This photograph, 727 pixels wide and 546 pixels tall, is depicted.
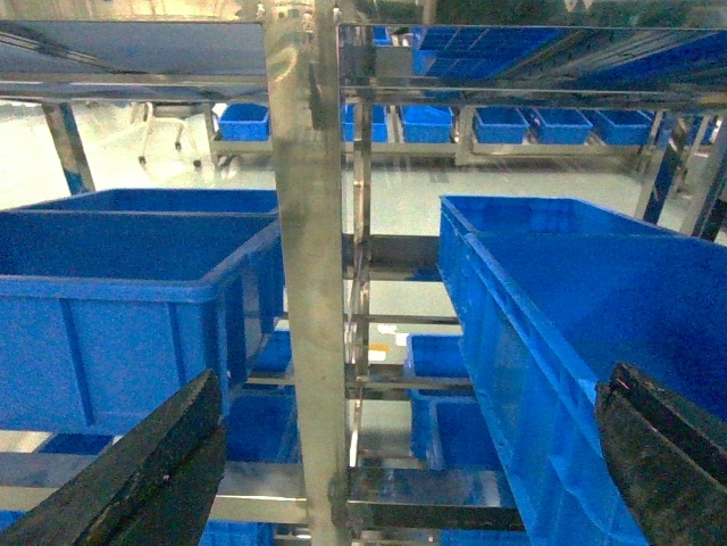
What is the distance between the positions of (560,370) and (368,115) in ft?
2.560

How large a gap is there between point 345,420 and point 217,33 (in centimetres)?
27.5

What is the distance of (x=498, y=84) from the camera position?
0.558m

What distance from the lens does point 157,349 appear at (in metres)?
0.432

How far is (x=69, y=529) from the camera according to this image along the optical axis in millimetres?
63

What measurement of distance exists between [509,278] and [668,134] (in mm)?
750

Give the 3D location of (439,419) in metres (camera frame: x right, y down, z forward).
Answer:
(0.132, 0.284, 0.961)

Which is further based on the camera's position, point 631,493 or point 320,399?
point 320,399

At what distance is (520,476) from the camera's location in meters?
0.394

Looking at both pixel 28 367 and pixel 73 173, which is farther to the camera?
pixel 73 173

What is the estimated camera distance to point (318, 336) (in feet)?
1.032

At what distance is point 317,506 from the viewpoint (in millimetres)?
414

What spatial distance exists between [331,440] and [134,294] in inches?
8.45

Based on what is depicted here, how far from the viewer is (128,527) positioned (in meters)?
0.072

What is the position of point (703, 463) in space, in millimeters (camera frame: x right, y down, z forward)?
(53, 29, 74)

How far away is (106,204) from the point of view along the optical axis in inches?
40.24

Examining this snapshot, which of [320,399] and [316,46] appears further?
[320,399]

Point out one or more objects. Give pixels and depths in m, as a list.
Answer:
- shelf post (301, 284): 0.295 m
